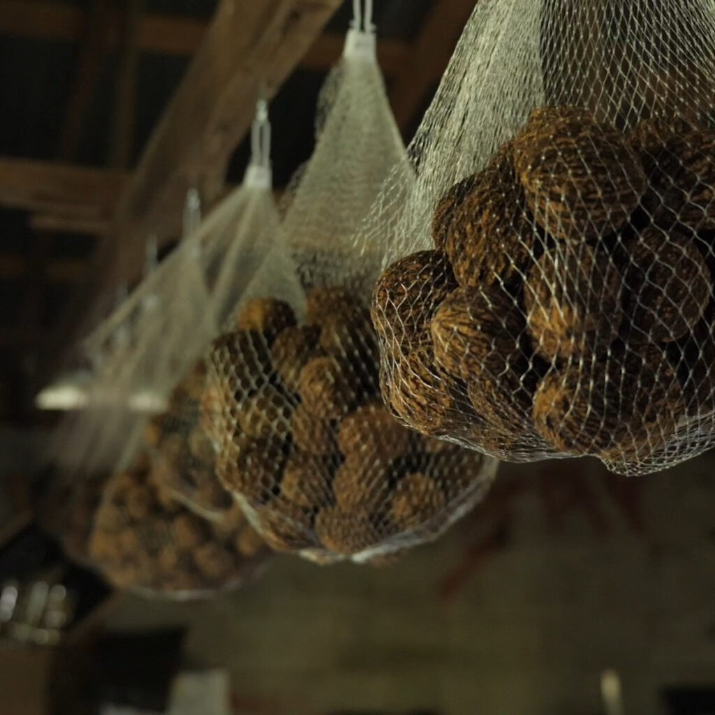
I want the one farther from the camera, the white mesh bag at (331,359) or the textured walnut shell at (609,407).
The white mesh bag

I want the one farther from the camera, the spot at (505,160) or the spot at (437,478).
The spot at (437,478)

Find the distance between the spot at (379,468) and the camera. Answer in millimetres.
Roughly 725 mm

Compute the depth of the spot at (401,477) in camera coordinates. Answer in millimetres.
Roughly 745 mm

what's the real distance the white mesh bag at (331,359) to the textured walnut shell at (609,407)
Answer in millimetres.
Roughly 218 mm

